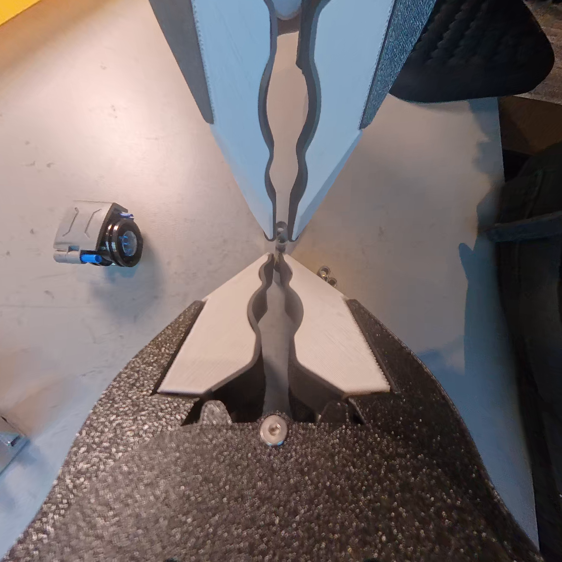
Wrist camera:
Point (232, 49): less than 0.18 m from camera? yes
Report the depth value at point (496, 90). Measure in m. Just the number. 0.222
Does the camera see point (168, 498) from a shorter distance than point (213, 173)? yes
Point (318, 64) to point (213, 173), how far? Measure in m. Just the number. 0.121
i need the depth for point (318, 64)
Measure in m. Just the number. 0.085
